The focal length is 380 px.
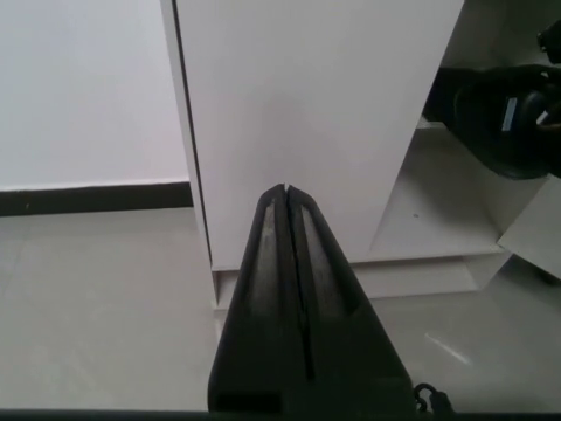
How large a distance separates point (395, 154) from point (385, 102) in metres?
0.068

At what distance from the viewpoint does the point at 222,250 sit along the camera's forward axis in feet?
1.544

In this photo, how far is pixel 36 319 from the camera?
0.569m

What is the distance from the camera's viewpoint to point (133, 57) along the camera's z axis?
0.514 meters

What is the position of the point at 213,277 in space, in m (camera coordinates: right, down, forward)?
(-0.094, 0.092, 0.515)

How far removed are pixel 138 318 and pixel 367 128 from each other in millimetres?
451

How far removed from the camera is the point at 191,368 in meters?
0.545

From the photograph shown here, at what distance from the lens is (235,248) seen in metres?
0.472

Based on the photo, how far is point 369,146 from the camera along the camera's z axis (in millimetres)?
386

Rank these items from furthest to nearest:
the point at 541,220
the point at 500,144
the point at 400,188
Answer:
the point at 400,188 → the point at 541,220 → the point at 500,144

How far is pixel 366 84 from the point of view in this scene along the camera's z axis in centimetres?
33.3

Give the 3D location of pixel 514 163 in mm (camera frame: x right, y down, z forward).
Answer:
(214, -43, 363)

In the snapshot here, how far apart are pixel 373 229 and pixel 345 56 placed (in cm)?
24.0

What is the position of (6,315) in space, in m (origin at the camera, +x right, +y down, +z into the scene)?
(-0.438, 0.167, 0.569)

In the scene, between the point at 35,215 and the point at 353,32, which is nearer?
the point at 353,32

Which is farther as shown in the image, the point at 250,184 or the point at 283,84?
the point at 250,184

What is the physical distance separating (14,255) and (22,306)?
105 mm

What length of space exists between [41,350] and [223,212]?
38.3 cm

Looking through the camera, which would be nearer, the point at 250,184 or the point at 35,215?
the point at 250,184

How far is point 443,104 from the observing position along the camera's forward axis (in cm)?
42.2

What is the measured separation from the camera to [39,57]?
1.633 feet

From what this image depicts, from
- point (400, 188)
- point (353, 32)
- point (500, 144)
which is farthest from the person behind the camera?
point (400, 188)

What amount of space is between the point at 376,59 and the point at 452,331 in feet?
1.571
